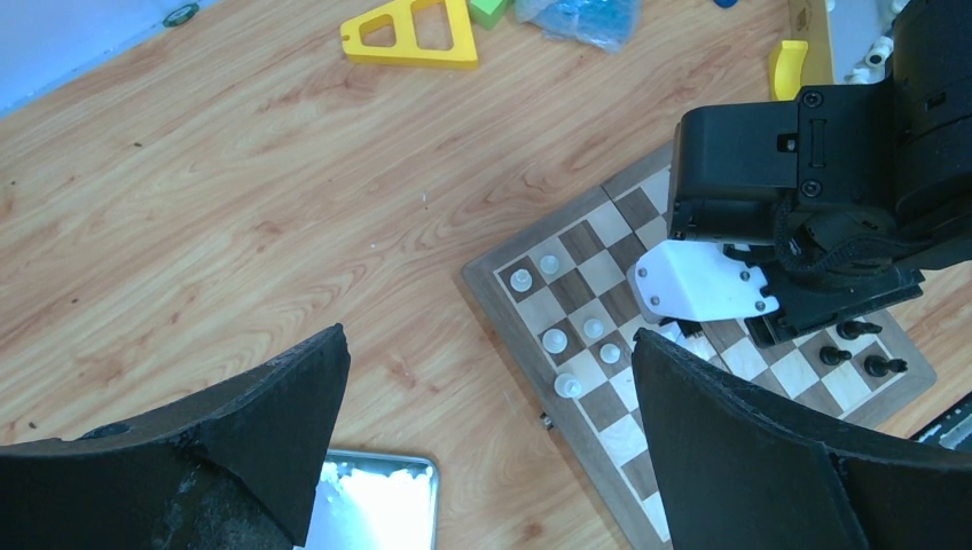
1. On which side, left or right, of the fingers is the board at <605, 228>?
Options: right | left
right
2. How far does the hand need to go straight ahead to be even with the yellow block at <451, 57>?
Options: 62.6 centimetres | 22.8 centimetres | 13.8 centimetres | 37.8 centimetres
37.8 centimetres
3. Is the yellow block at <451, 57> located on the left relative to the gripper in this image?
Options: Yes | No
Yes
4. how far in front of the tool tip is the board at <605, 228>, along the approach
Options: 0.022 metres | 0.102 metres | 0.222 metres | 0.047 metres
0.222 metres
